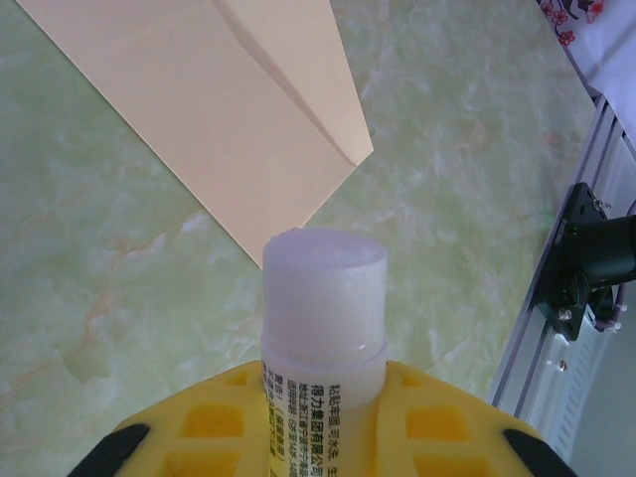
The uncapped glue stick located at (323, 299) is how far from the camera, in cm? 6.3 cm
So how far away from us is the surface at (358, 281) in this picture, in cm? 6.4 cm
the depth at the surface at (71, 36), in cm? 19.7 cm
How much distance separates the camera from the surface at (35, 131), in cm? 18.1 cm
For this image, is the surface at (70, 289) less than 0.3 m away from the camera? yes
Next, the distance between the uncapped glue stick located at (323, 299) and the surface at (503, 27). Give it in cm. 52.2 cm
